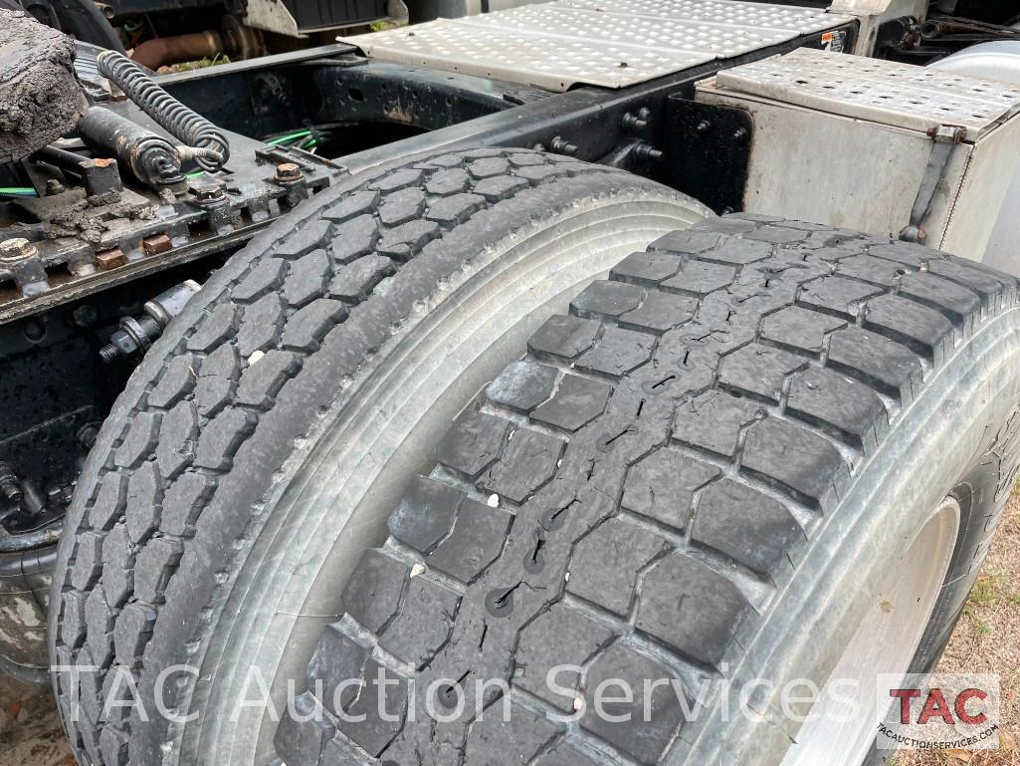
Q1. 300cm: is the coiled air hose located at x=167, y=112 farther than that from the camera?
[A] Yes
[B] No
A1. B

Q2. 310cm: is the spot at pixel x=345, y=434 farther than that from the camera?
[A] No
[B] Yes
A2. A

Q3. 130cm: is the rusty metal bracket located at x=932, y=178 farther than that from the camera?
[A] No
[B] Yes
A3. B

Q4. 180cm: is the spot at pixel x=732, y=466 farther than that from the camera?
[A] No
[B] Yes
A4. A

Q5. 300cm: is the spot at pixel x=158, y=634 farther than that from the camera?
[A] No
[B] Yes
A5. A

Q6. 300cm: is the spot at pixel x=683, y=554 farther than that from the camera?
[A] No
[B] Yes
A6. A

